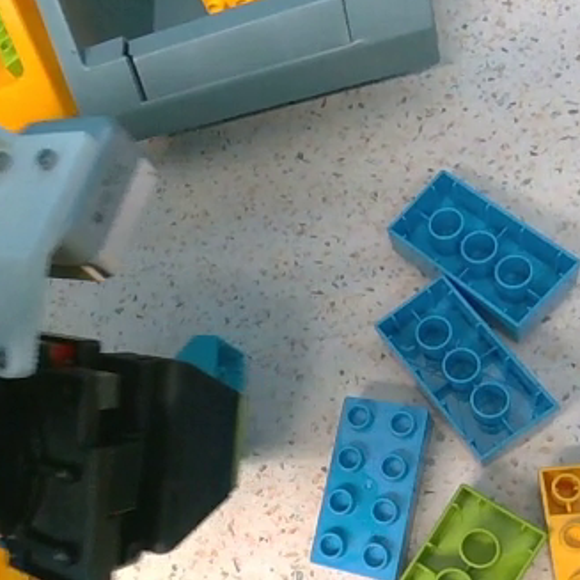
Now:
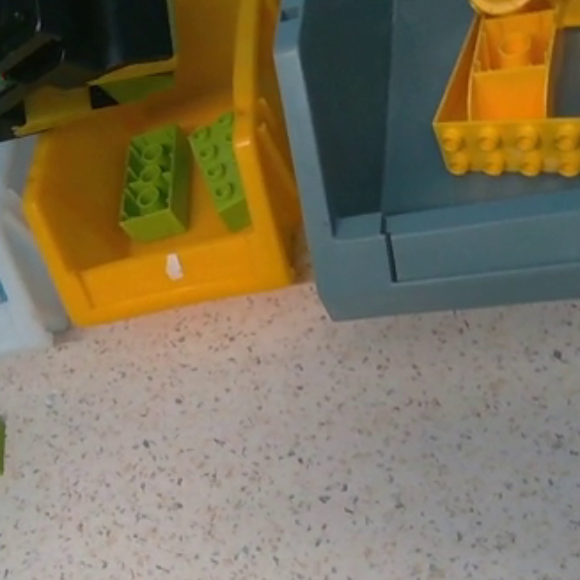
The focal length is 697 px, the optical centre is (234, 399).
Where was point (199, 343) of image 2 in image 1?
hidden
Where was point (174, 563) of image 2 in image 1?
hidden
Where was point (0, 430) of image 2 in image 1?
out of view
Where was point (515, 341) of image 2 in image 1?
[267, 150]
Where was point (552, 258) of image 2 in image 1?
[267, 60]
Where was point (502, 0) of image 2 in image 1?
out of view
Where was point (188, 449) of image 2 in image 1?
hidden
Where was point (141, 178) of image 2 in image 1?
out of view
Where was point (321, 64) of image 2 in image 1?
out of view
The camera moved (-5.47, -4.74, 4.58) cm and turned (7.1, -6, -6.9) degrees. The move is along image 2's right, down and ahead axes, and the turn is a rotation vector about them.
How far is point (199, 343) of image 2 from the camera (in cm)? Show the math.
Same point in image 1: hidden, so can't triangulate
Estimated depth ~ 35.6 cm
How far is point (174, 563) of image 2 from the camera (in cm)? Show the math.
Same point in image 1: hidden, so can't triangulate
Estimated depth ~ 31.2 cm
